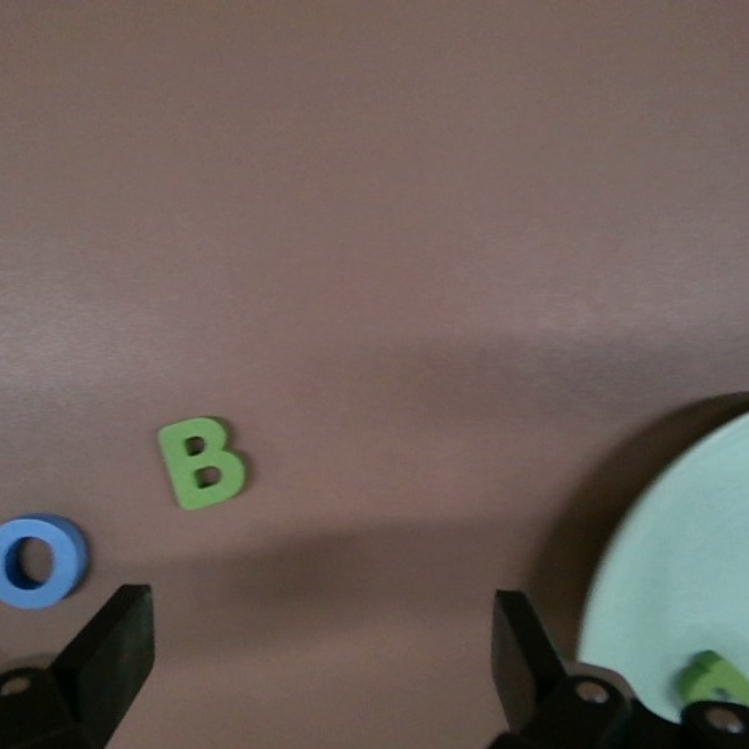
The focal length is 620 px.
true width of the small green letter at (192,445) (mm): 23
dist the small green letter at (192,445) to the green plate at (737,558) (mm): 210
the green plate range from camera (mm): 234
